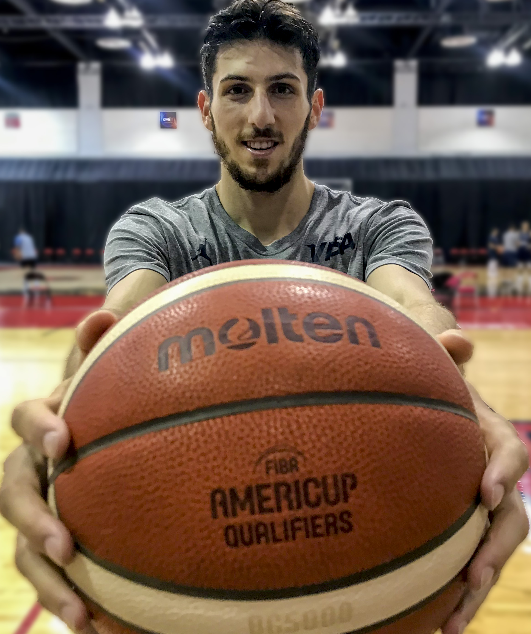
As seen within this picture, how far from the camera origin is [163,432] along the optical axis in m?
0.65

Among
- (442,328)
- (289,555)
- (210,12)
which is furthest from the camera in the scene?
(210,12)

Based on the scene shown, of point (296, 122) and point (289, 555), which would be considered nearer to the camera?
point (289, 555)

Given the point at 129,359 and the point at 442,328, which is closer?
the point at 129,359

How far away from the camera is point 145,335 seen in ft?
2.32

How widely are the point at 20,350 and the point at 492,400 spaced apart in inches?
131

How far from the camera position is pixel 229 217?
1.22 metres

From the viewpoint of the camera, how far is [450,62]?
1263 cm

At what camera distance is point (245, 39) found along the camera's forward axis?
1077 mm

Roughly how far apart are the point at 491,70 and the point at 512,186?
2.24 m

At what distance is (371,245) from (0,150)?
43.8ft

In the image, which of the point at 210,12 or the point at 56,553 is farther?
the point at 210,12

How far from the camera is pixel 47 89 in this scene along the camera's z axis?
12883mm

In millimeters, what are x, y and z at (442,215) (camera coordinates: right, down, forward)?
(3554, -2040, 13114)

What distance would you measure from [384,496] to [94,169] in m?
13.1

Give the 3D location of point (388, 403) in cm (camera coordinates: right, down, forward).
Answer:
(13, 9, 68)

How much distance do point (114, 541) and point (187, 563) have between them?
0.26 ft

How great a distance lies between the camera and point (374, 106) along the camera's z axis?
500 inches

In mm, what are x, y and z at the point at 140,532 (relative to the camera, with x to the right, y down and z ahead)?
(-120, 207, 631)

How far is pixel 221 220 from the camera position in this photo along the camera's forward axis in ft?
3.99

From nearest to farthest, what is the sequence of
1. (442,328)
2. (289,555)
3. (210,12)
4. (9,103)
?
(289,555), (442,328), (210,12), (9,103)

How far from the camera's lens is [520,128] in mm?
12728

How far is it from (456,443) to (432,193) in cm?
1275
